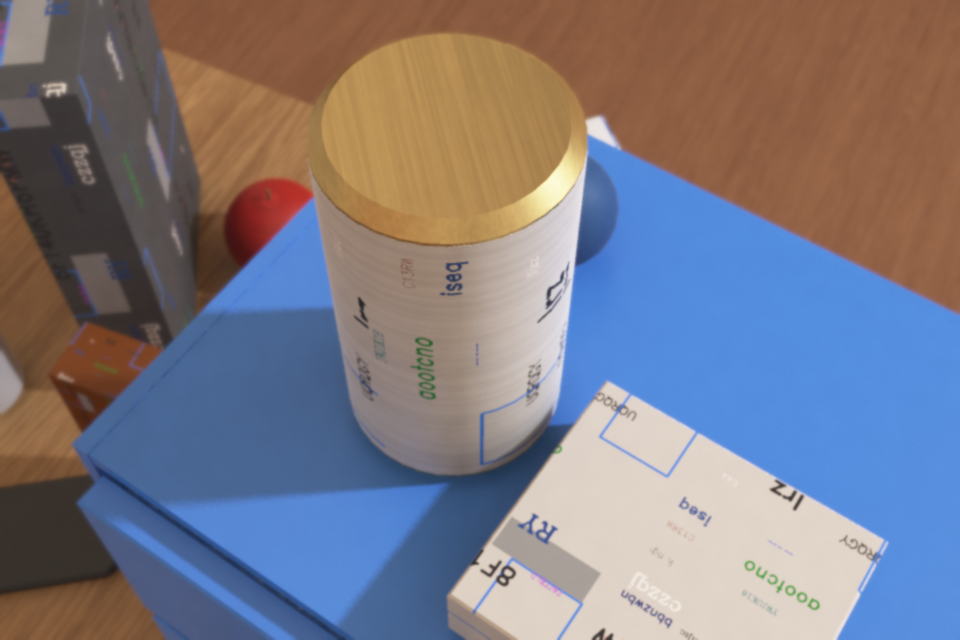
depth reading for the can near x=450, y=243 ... 25.8 cm
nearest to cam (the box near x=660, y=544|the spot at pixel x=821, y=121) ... the box near x=660, y=544
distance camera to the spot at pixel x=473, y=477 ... 35.7 cm
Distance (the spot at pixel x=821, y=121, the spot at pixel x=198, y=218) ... 121.2 cm
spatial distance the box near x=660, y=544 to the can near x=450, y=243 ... 11.2 cm
